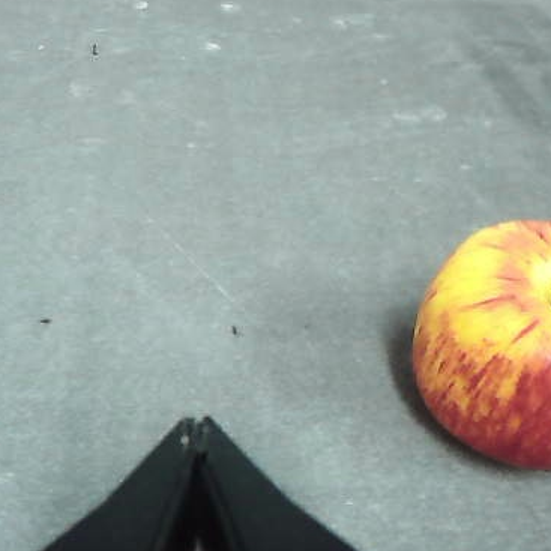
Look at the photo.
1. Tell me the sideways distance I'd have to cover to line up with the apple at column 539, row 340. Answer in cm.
right 9.1
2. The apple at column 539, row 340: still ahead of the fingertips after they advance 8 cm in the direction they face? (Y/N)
N
